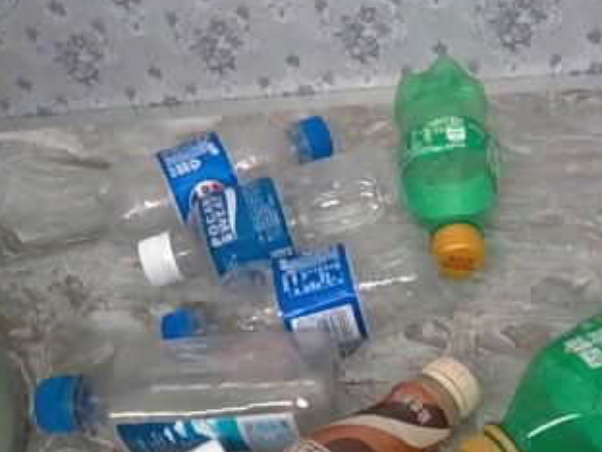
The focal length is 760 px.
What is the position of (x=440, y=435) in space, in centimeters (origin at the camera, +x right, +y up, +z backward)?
(6.9, -10.3, -36.2)

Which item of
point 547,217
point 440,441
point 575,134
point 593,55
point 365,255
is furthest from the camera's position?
point 593,55

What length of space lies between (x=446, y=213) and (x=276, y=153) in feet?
0.385

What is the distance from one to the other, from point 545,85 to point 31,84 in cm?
42.1

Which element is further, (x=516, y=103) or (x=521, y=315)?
(x=516, y=103)

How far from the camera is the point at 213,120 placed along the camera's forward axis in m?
0.607

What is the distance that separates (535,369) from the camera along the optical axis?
0.354 meters

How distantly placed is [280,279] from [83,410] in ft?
0.409

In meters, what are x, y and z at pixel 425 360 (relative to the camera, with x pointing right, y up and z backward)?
(0.071, -0.076, -0.421)

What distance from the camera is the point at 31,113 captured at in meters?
0.677

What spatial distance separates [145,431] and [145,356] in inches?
1.53

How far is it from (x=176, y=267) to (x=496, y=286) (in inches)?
7.56

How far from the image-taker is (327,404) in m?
0.362

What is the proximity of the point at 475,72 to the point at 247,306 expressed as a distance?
12.13 inches

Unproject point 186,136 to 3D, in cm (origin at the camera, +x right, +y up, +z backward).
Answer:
(-8.8, 6.9, -59.6)

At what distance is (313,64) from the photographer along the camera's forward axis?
2.020ft

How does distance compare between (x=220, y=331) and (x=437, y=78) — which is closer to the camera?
(x=220, y=331)

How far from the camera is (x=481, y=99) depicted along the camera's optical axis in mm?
493

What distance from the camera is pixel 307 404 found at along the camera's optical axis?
1.181 feet

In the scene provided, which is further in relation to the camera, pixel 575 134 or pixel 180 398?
pixel 575 134

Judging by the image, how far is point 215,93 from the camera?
64.5 cm

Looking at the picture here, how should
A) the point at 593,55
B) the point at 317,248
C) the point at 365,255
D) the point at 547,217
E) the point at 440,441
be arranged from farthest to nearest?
the point at 593,55
the point at 547,217
the point at 317,248
the point at 365,255
the point at 440,441

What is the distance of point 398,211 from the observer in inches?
17.05
